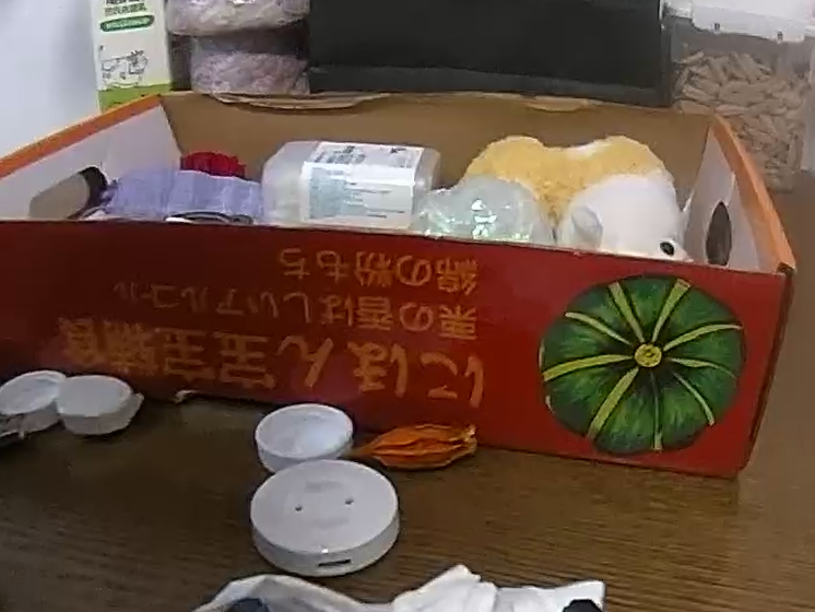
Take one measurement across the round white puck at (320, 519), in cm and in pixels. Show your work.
Real span ~ 4.0 cm
Edges: (252, 528), (399, 509)
Apparent span = sqrt((399 - 252)**2 + (528 - 509)**2) = 148 px
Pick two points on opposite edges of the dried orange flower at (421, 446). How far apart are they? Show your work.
Real span ~ 3.8 cm
Edges: (353, 451), (477, 443)
Apparent span = sqrt((477 - 353)**2 + (451 - 443)**2) = 124 px
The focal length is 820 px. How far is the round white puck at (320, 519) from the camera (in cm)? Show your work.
Distance = focal length * real span / apparent span = 820 * 4.0 / 148 = 22.2 cm
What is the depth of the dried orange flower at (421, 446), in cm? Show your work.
Distance = focal length * real span / apparent span = 820 * 3.8 / 124 = 25.1 cm
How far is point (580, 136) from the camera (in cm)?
40.2
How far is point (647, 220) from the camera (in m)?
0.316
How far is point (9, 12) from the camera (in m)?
0.750
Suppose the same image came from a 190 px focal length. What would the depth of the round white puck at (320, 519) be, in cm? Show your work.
Distance = focal length * real span / apparent span = 190 * 4.0 / 148 = 5.1 cm
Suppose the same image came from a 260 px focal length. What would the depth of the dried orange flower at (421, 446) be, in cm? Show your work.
Distance = focal length * real span / apparent span = 260 * 3.8 / 124 = 8.0 cm
